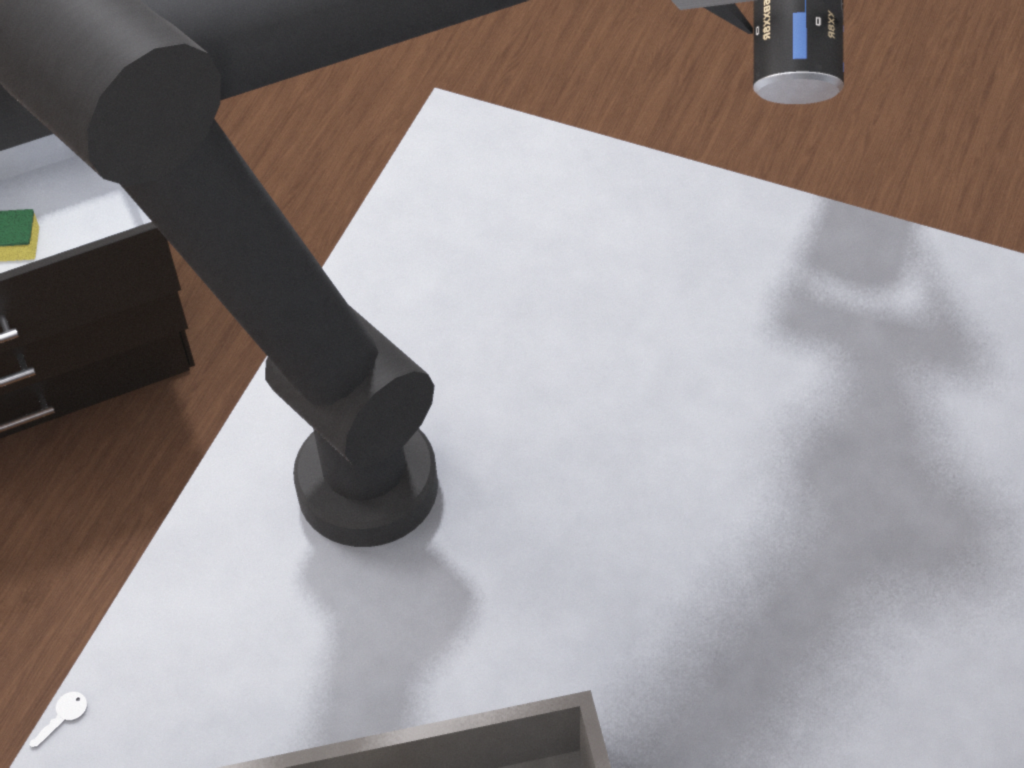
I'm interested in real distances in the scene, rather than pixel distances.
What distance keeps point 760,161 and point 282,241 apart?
1.815 m

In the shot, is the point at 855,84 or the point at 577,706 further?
the point at 855,84

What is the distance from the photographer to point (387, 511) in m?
1.409

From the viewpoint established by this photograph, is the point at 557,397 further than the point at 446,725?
Yes

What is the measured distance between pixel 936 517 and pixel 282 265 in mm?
587

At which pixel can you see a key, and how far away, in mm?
(64, 713), 1350 mm

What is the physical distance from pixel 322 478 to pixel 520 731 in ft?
0.911

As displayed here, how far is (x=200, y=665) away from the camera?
54.11 inches

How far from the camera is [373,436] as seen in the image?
132.3cm

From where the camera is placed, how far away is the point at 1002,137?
9.402ft

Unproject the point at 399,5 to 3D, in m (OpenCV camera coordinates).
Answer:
(-0.066, -0.222, 1.065)

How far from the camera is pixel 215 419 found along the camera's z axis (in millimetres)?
2590

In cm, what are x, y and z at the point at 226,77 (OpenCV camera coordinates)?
(-15.7, -16.9, 99.9)

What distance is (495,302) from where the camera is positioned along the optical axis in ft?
5.165

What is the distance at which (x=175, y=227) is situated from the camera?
1.071 meters

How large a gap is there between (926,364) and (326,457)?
0.513m

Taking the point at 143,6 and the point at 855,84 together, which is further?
the point at 855,84

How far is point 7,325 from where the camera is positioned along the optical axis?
6.917 feet
